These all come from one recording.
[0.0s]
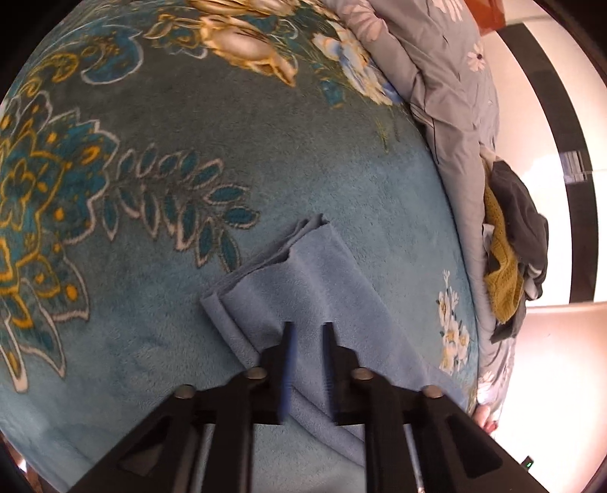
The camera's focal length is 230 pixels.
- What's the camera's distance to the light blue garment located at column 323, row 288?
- 16.0 cm
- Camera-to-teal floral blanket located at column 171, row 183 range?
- 11.0 cm
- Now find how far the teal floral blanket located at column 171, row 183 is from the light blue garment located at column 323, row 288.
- 11.9 cm
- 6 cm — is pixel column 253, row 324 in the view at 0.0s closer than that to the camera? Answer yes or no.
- no
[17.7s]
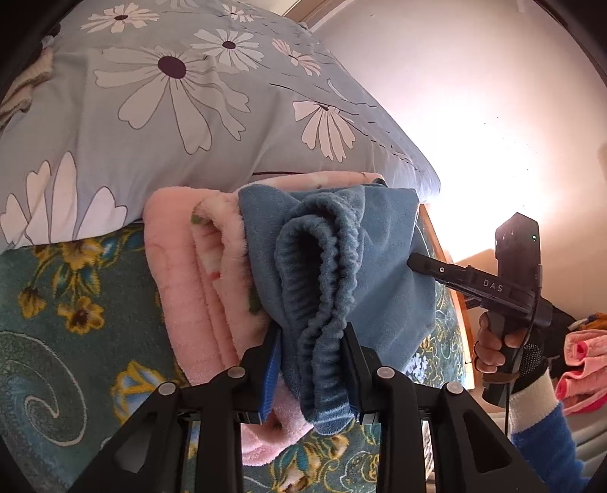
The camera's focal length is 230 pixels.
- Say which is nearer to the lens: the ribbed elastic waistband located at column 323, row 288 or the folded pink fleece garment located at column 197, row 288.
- the ribbed elastic waistband
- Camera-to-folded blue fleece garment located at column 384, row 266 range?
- 16.9 cm
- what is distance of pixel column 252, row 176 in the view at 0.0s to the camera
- 14.1 cm
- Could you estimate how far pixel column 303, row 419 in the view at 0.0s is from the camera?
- 14.3 cm
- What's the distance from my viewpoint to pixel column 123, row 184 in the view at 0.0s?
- 9.2 cm
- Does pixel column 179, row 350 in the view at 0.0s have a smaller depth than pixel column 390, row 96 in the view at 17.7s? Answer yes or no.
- yes
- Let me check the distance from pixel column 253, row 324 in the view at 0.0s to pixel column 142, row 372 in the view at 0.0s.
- 7.0 cm
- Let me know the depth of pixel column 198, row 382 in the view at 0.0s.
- 11.0 cm
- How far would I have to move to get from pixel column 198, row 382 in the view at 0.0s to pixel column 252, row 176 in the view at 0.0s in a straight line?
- 13.0 cm
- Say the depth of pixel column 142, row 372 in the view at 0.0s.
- 9.2 cm
